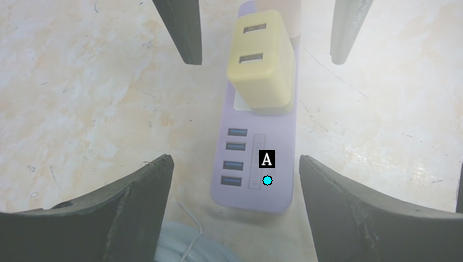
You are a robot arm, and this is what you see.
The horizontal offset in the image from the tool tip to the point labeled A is two centimetres to the right.
